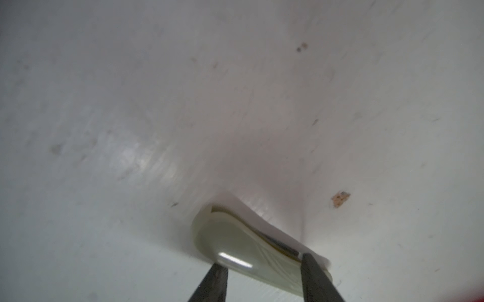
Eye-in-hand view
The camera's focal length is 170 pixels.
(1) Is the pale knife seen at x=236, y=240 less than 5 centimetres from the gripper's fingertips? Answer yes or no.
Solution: Yes
